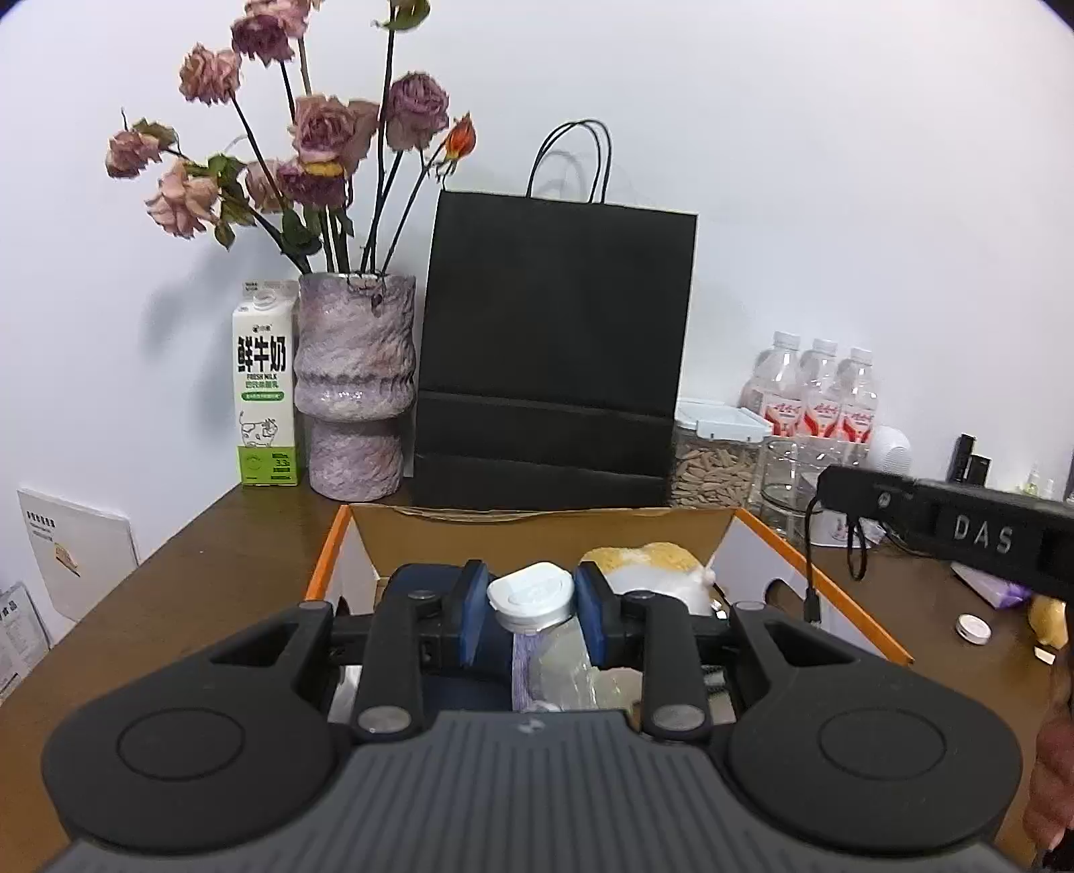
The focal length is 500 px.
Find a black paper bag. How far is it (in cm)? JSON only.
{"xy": [551, 350], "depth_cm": 47.0}
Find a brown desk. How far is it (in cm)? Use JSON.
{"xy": [222, 557], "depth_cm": 37.7}
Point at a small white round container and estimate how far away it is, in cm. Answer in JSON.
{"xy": [529, 593], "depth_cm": 13.3}
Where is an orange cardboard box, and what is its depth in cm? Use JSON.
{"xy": [825, 591], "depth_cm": 29.1}
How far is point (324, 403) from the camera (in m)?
0.463
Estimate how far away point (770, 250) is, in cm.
53.1
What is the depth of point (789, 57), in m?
0.441
